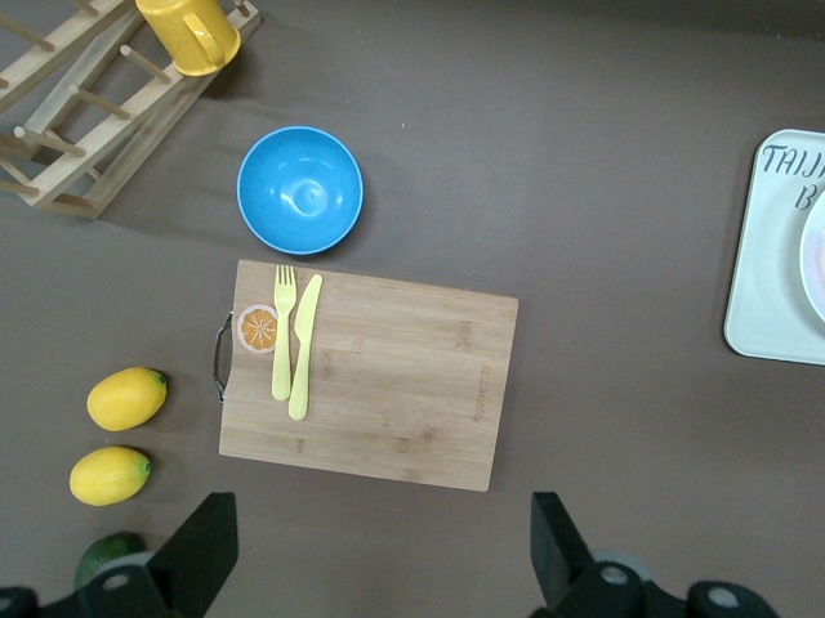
<question>Is the arm lined up on the cutting board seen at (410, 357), give or take 1 centimetre?</question>
<answer>Nope</answer>
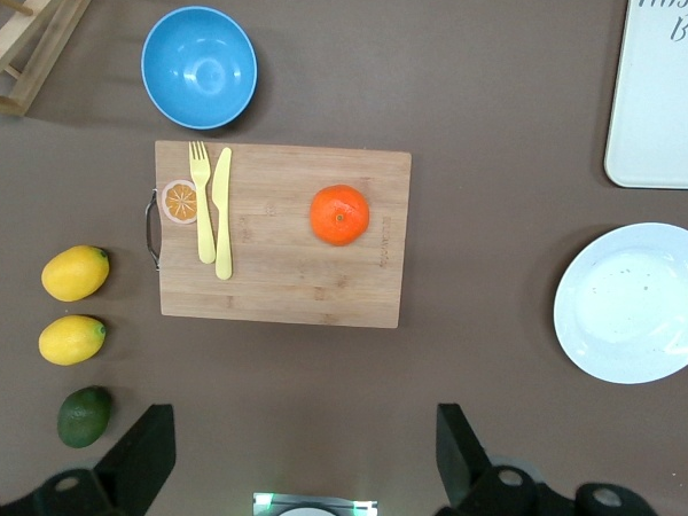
<question>Is the arm lined up on the cutting board seen at (291, 278), give or take 3 centimetres?</question>
<answer>Nope</answer>
